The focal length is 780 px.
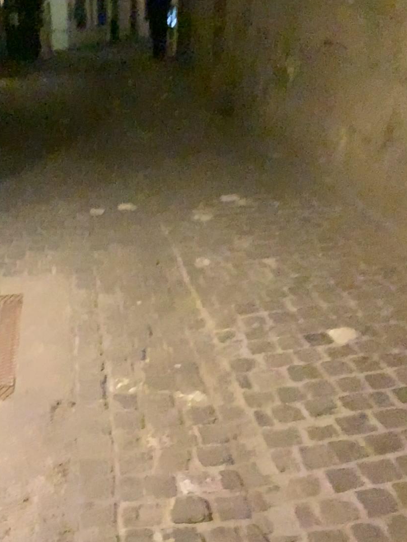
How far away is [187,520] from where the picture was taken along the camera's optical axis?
1.99 meters

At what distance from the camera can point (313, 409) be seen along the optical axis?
2460mm

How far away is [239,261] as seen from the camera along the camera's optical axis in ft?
12.0

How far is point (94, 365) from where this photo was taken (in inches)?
107

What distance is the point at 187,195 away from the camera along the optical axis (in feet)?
15.1

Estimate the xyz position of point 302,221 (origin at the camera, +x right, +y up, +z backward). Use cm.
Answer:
(52, 27, -416)

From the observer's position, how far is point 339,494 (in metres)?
2.08

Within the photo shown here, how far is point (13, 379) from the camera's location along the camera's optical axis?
2.58 meters

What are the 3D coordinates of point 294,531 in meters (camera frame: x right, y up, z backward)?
(0.23, -0.65, -1.96)

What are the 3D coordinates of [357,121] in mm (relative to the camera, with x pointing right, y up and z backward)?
(900, 877, -4599)

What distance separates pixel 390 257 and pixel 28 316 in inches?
65.7

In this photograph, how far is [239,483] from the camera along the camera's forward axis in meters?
2.13

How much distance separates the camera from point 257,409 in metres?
2.47

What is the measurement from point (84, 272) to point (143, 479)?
153 centimetres
